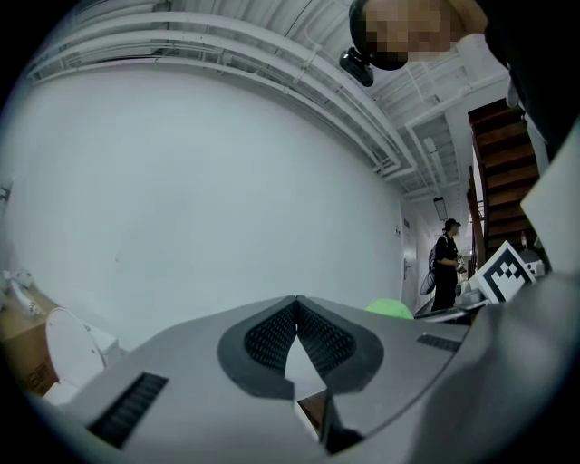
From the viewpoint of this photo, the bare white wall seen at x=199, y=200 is 24.1 inches away.
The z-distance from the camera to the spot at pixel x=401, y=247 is 67.4 inches.
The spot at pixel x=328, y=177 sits 43.9 inches from the camera.
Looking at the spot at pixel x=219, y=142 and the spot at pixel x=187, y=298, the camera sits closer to the spot at pixel x=187, y=298.
